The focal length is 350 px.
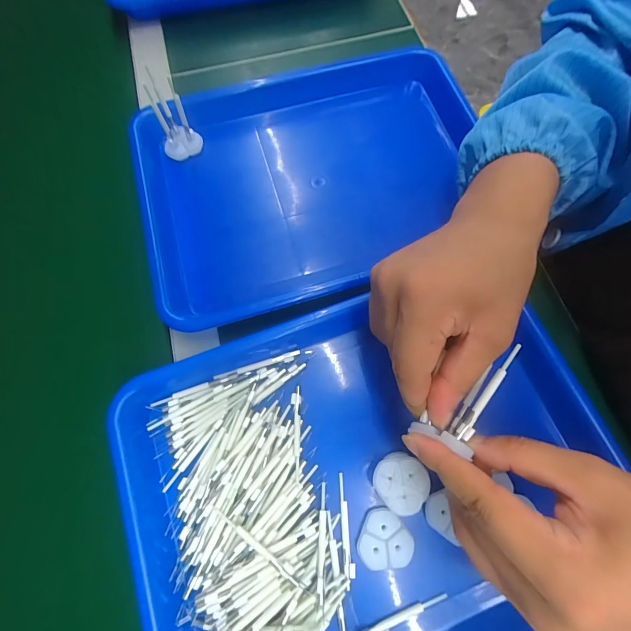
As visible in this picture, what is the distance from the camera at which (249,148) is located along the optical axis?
14.53 inches

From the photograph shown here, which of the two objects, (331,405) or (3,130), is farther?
(3,130)

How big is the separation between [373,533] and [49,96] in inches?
36.83

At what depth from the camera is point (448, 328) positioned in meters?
0.18

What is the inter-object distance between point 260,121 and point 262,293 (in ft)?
0.65

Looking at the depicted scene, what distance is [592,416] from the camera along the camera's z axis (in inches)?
9.85

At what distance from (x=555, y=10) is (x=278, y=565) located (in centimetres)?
45.4

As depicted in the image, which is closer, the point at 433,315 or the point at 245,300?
the point at 433,315

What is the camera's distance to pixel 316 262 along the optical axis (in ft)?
1.06

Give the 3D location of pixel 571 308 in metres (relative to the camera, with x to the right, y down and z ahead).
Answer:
(0.219, -0.006, 0.301)

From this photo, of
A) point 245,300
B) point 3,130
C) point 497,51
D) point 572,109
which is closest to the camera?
point 572,109

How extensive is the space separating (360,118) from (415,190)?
105 mm

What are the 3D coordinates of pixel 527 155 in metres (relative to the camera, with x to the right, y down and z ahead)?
(0.137, -0.103, 0.228)

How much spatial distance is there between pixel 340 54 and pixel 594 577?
527 mm

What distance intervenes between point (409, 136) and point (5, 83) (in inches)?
30.09

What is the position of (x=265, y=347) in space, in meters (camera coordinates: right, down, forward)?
(-0.041, 0.026, 0.290)

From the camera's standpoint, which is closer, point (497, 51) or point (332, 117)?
point (332, 117)

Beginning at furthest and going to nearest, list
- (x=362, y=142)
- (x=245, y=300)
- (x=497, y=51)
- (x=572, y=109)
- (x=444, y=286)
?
(x=497, y=51) → (x=362, y=142) → (x=245, y=300) → (x=572, y=109) → (x=444, y=286)

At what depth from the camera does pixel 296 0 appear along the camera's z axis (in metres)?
0.45

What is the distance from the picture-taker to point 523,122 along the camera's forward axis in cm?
23.4

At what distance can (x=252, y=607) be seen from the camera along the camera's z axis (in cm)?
22.4

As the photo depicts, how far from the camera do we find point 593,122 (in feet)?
0.76

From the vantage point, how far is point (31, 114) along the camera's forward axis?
2.331ft
